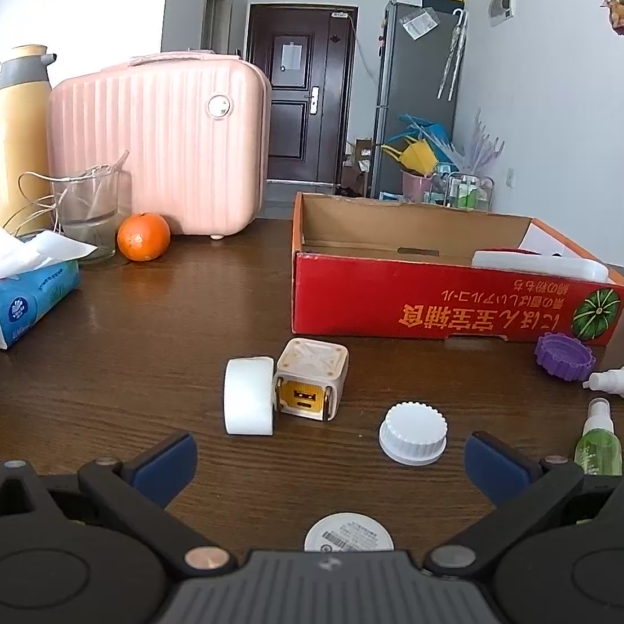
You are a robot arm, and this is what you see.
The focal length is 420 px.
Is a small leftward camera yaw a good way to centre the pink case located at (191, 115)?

yes

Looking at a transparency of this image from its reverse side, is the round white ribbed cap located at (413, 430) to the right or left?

left

